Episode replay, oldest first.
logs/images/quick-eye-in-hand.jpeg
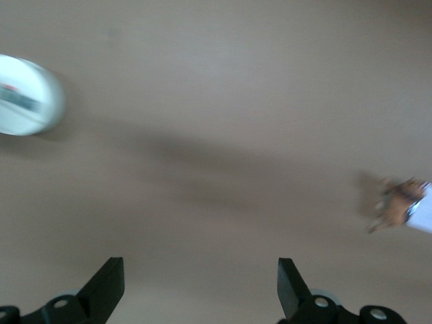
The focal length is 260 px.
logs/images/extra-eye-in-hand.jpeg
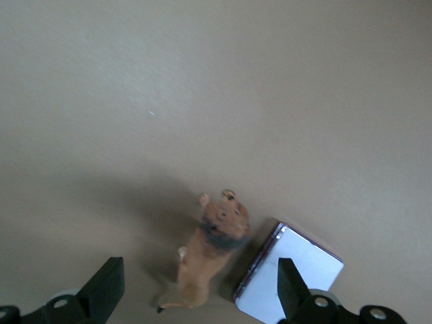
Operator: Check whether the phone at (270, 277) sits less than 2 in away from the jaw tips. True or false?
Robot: False
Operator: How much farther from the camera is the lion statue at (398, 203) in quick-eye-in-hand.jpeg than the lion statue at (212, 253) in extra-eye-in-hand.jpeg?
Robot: 11.1 in
